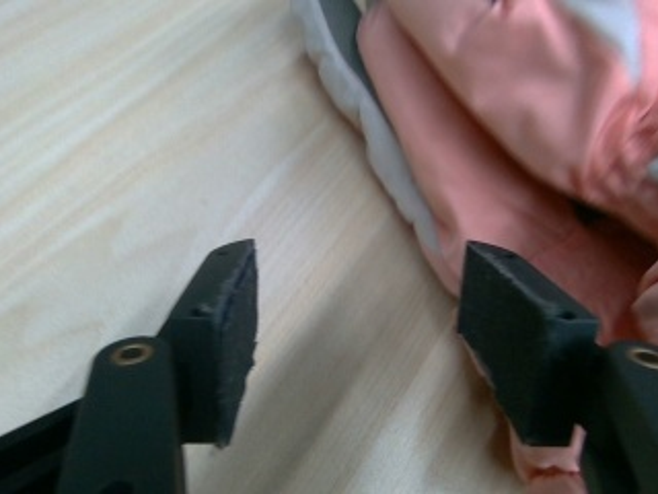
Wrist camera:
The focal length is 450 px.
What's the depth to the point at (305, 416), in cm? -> Around 13.6 centimeters.
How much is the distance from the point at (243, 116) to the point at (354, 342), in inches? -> That's roughly 3.9 inches.
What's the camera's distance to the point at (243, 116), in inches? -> 7.0 inches, roughly.
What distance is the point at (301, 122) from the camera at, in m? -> 0.180 meters.
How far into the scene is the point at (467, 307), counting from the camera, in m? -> The point at (467, 307) sits about 0.101 meters away.
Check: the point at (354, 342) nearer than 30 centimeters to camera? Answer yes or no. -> yes
